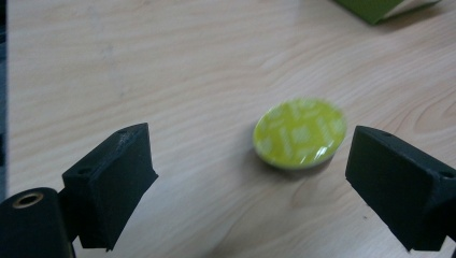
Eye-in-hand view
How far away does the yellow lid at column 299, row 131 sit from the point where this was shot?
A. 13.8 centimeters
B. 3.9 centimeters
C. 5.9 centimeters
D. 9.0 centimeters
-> A
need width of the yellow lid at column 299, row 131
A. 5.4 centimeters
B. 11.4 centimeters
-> A
